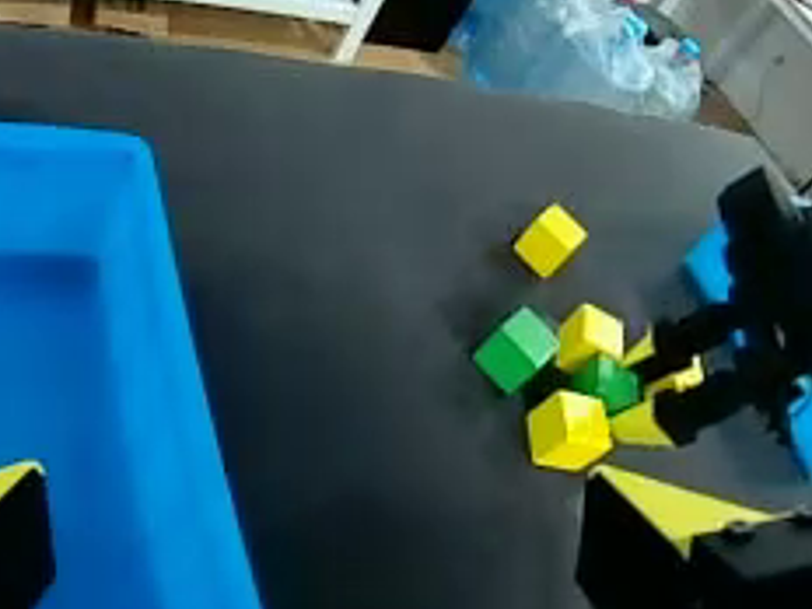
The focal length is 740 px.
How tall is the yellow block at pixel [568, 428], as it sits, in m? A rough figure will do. Approximately 0.03 metres.
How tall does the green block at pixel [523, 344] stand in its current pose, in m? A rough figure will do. Approximately 0.03 metres.
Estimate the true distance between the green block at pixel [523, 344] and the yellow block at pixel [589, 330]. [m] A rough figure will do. Approximately 0.06 metres.
